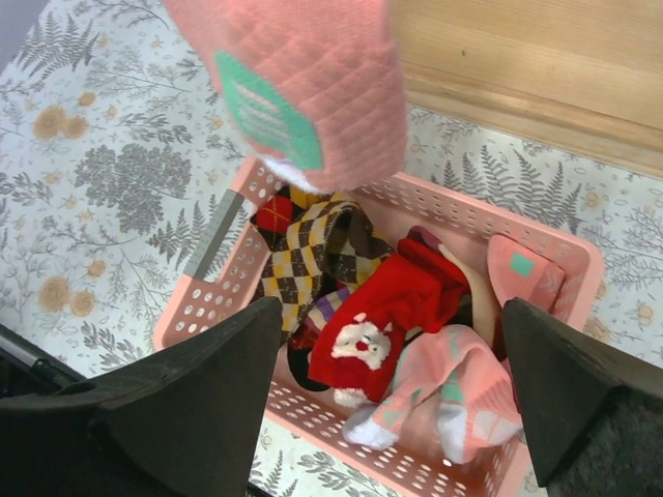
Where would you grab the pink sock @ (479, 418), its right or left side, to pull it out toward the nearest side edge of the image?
Right
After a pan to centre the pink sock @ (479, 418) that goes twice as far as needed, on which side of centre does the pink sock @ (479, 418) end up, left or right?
Left
